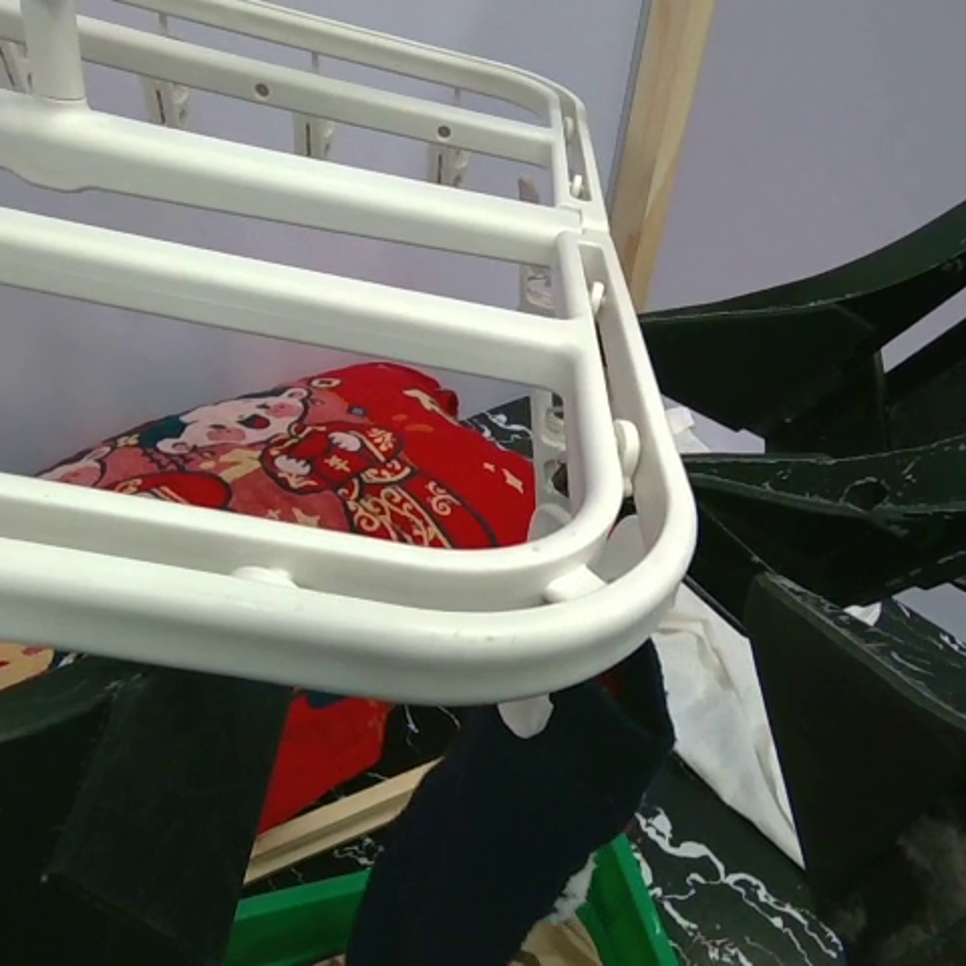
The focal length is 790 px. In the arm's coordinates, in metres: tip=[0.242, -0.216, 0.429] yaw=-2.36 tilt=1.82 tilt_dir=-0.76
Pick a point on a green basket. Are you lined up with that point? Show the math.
Green basket: pixel (290, 926)
Going straight down, the gripper lands at: (528, 592)
Gap right in the image ≈ -0.091 m
Gap up in the image ≈ 0.106 m (measured parallel to the ground, though from here the point appears below the landing spot)
Image right, in the arm's axes = (cos(yaw), sin(yaw)) = (cos(-2.36), sin(-2.36)) = (-0.710, -0.704)
Image up, in the arm's axes = (-sin(yaw), cos(yaw)) = (0.704, -0.710)
Move = gap right × image right + gap up × image up = -0.091 × (-0.710, -0.704) + 0.106 × (0.704, -0.710) = (0.139, -0.011) m
New position = tip + move = (0.242, -0.216) + (0.139, -0.011) = (0.381, -0.227) m
Distance to move = √(0.139² + (-0.011)²) = 0.139 m
Lined up (within 0.02 m)? 0.139 ≥ 0.02, so no
